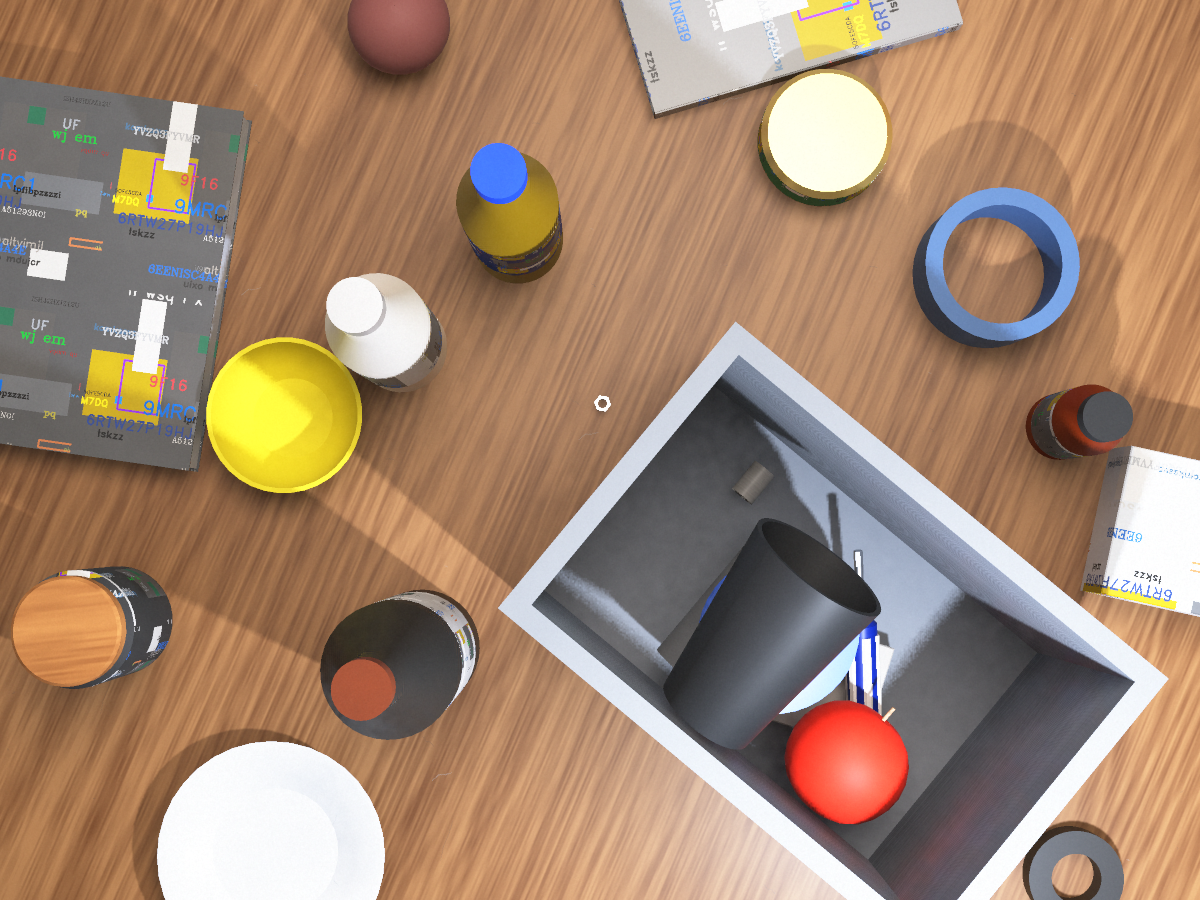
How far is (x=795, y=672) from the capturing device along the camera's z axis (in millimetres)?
985

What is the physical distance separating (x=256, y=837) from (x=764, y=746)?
1.103ft

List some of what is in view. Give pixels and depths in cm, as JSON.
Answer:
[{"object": "jar", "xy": [91, 626], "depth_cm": 106.5}, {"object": "bottle", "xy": [510, 214], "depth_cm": 101.5}]

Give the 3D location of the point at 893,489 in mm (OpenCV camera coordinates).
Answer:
(161, 22, 996)

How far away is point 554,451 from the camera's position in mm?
1193

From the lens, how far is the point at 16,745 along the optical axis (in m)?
1.185

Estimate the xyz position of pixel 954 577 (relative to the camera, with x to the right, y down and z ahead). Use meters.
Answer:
(0.226, 0.081, 1.152)

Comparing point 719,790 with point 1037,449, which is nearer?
point 719,790

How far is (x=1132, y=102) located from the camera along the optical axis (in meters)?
1.202

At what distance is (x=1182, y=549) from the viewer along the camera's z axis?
1.139 m

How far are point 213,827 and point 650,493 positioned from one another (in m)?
0.358

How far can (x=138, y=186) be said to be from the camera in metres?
1.171

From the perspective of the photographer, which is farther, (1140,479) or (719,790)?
(1140,479)

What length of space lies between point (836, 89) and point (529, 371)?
27.0 centimetres

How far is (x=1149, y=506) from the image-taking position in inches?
44.90

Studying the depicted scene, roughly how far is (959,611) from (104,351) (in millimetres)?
580

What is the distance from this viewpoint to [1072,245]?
1150mm

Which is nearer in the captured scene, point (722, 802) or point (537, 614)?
point (537, 614)
